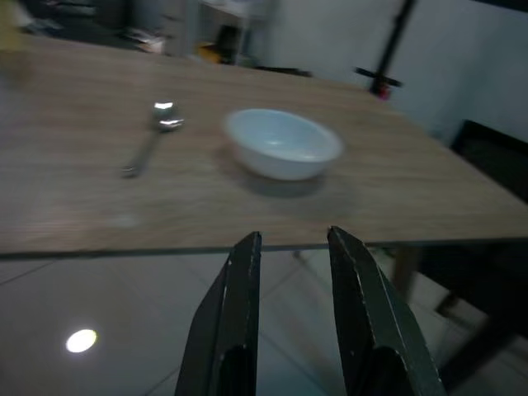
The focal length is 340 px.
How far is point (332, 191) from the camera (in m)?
0.422
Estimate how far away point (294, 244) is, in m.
0.322
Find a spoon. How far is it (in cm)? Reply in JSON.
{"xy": [167, 121], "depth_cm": 46.5}
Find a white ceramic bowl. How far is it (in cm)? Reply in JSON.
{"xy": [283, 146], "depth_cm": 47.1}
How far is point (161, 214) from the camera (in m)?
0.315
